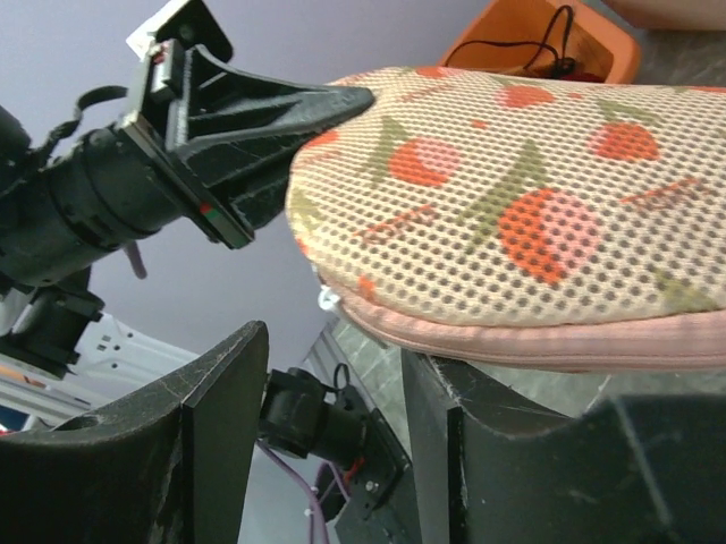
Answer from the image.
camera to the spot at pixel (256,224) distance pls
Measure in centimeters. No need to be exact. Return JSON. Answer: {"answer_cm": 23}
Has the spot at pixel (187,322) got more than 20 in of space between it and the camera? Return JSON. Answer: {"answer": true}
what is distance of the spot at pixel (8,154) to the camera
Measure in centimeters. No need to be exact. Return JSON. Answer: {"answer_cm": 22}
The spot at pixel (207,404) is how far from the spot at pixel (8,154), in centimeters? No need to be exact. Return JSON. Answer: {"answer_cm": 20}
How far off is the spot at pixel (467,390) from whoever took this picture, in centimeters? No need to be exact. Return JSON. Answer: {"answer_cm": 9}
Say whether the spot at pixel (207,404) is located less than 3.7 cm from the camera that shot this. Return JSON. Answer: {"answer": false}
